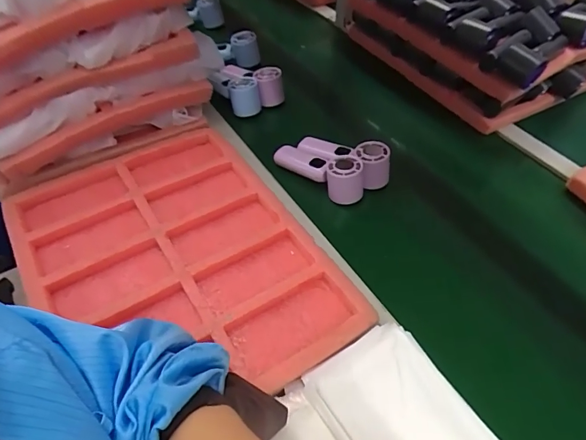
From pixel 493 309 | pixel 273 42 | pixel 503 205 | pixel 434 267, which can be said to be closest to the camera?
pixel 493 309

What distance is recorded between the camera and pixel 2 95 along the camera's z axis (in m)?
0.55

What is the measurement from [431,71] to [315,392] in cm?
64.5

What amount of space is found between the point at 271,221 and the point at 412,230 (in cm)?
23.4

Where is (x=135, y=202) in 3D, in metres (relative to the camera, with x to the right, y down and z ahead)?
(-0.223, -0.025, 0.599)

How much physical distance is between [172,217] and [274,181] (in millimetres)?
175

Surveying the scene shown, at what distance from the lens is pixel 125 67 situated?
60.5 centimetres

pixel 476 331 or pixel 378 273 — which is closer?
pixel 476 331

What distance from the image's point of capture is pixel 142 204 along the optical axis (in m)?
0.60

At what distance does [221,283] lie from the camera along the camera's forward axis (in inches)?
20.92

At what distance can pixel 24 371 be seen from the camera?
0.24 m

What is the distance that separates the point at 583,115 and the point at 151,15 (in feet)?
2.86

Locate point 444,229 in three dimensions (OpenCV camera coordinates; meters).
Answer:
(0.230, 0.015, 0.643)

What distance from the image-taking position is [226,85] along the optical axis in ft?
2.58

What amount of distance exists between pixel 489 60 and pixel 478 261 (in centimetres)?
35.9

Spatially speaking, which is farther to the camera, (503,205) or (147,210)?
(503,205)

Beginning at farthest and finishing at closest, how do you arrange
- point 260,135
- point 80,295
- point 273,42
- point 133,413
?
point 273,42 > point 260,135 > point 80,295 > point 133,413

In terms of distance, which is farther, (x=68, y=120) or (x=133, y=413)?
(x=68, y=120)

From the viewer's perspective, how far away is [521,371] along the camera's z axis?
1.715ft

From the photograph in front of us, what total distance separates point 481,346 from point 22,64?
702 mm

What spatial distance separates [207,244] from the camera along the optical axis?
1.833 feet

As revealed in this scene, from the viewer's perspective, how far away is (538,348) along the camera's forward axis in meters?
0.52

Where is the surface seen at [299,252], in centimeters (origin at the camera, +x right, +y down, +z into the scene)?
(0.9, 4.3, 55.2)
